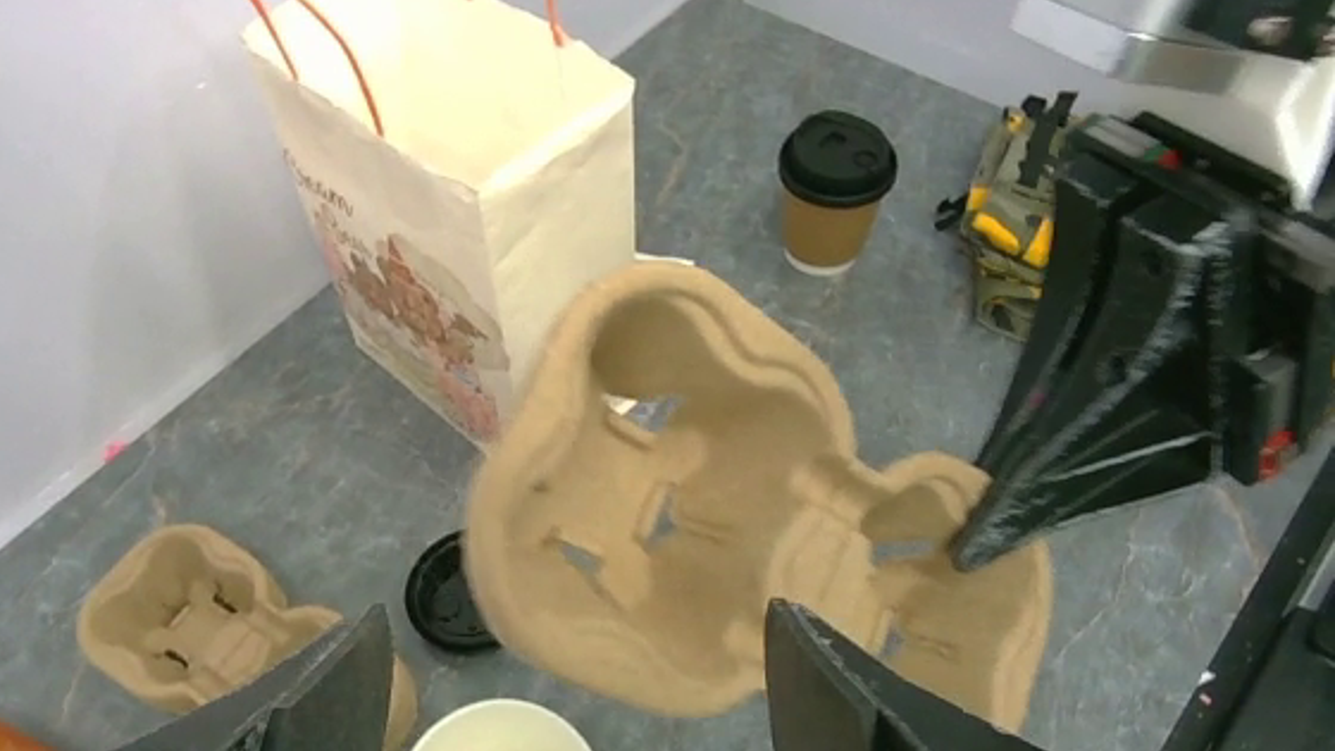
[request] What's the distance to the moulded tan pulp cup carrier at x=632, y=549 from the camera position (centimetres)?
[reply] From where the picture was taken, the moulded tan pulp cup carrier at x=632, y=549 is about 27.5 centimetres away.
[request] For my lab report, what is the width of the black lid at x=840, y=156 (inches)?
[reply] To fit around the black lid at x=840, y=156, the fingers should spread 3.3 inches.
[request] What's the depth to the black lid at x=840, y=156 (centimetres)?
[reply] The black lid at x=840, y=156 sits 68.5 centimetres from the camera.
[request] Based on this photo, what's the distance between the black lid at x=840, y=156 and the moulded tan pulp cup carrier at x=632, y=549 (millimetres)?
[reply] The distance of the black lid at x=840, y=156 from the moulded tan pulp cup carrier at x=632, y=549 is about 523 millimetres.
